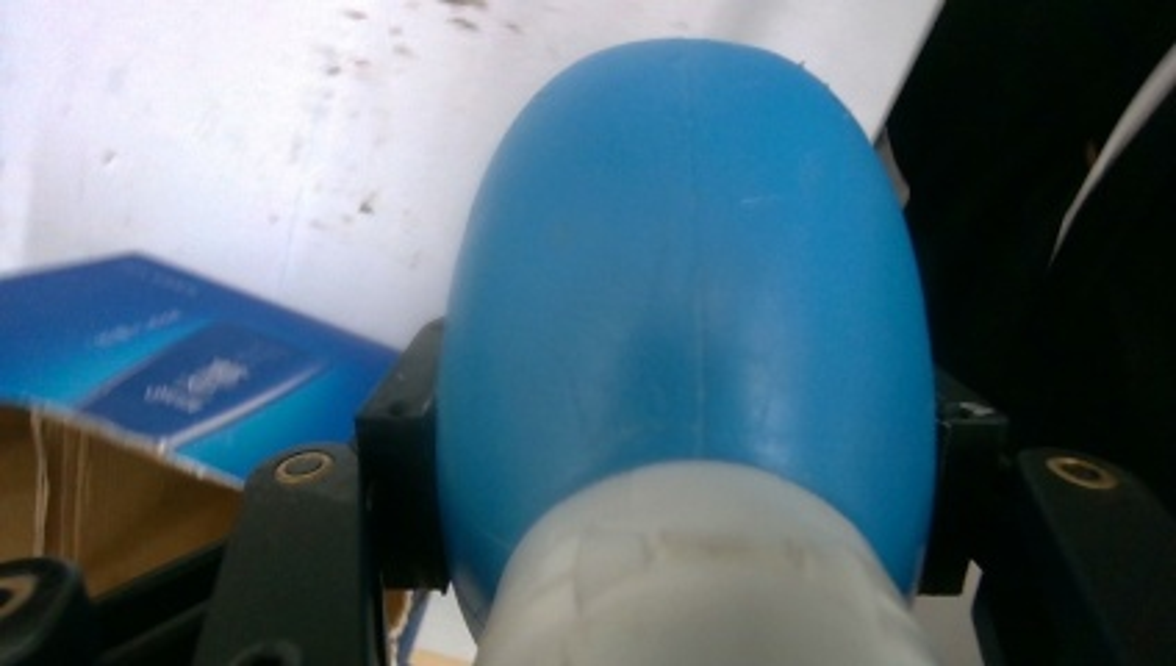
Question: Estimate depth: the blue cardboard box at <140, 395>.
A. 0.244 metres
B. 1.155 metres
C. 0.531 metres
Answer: A

